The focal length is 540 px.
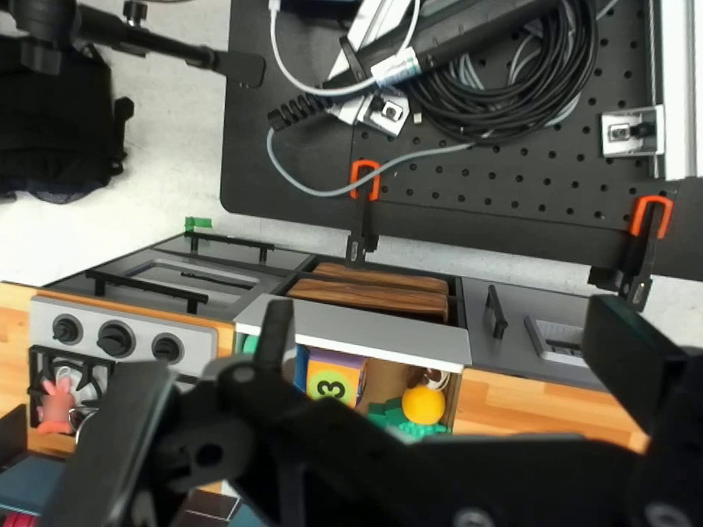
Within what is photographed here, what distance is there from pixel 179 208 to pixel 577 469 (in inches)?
54.03

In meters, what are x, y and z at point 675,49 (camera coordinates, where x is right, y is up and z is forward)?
(0.273, 0.181, 0.450)

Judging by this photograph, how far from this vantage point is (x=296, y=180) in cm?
58.4

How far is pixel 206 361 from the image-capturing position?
0.771 metres

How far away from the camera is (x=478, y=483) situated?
8.0 centimetres

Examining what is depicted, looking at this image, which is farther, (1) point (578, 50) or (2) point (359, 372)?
(2) point (359, 372)

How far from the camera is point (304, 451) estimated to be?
0.095m

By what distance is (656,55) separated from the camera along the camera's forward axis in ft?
1.524

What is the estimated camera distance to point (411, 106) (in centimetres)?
52.8

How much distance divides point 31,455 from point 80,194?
26.40 inches

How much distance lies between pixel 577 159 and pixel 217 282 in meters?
0.687

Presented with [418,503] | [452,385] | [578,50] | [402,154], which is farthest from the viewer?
[452,385]

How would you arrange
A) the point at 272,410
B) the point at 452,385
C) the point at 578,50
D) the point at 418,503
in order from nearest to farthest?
the point at 418,503
the point at 272,410
the point at 578,50
the point at 452,385

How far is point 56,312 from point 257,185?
424 millimetres

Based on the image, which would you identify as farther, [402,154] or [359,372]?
[359,372]

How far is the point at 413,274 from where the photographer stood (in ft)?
3.930

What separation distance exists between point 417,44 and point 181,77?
3.145ft

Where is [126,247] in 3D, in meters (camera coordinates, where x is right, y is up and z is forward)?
(-0.595, 0.044, 1.428)

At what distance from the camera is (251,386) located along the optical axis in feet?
0.367

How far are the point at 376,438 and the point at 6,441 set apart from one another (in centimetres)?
95.8

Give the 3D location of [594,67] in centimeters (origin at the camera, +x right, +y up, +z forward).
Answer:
(22.2, 17.9, 48.8)

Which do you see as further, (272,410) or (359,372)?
(359,372)

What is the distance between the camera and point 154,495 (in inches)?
3.35
